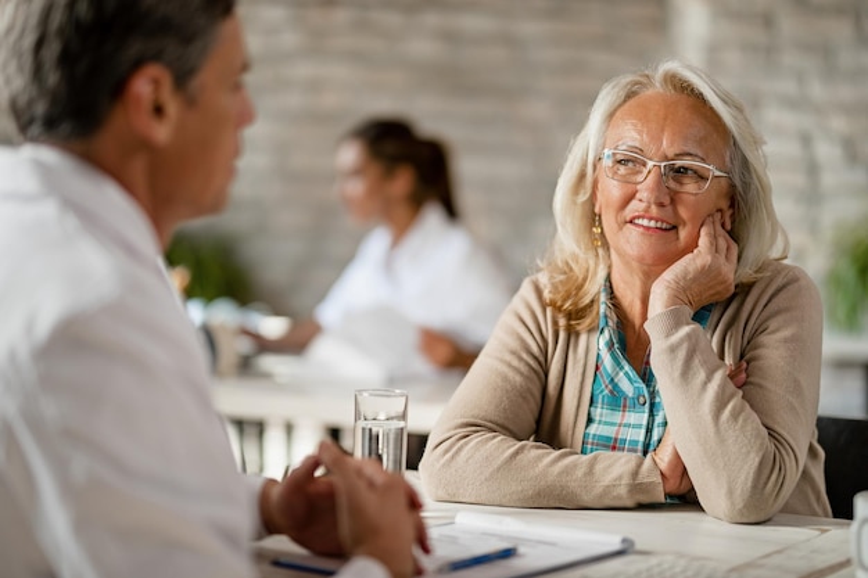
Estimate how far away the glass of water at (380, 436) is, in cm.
212.2
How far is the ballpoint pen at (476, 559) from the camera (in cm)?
192.8
